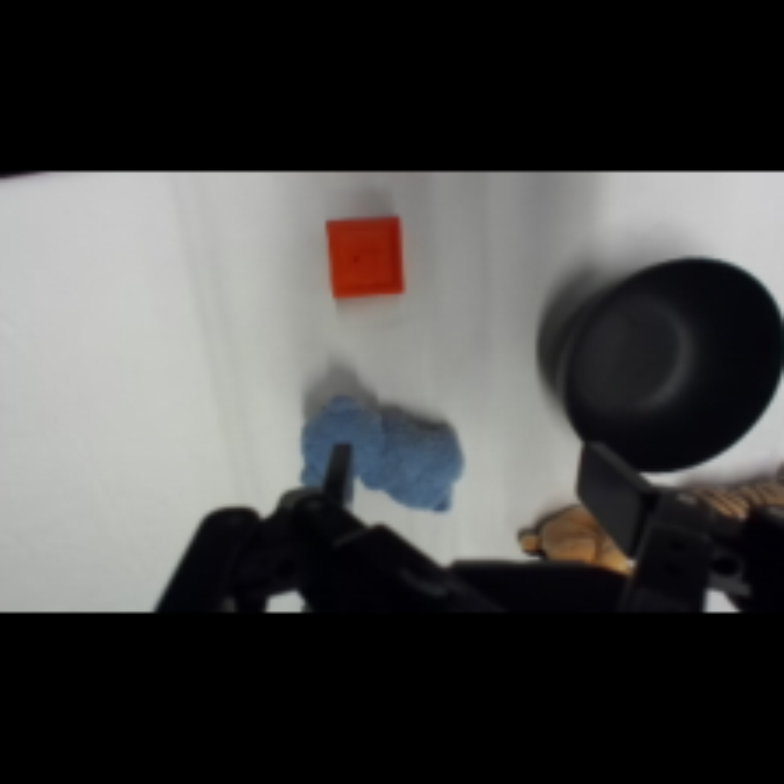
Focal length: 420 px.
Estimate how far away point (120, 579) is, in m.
0.453
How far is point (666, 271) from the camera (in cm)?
33.1
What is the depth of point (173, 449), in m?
0.412
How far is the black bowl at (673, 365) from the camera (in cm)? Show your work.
True size ≈ 16.5 cm
Edge pixels: (631, 278), (719, 453)
Size in pixels = √((719 - 631)² + (453 - 278)²) = 196 px
Depth = focal length · true size / size in pixels = 420 · 16.5 / 196 = 35.4 cm
